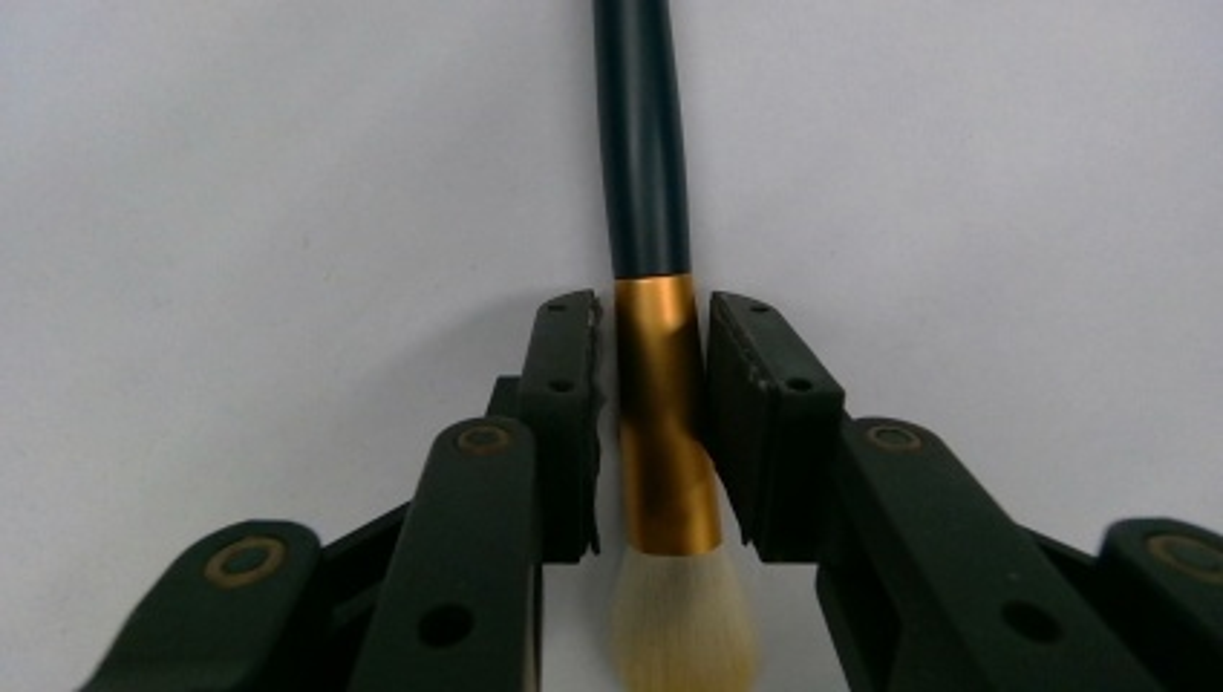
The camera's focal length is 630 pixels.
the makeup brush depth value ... 94 mm.
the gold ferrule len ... 42 mm.
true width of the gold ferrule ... 12 mm.
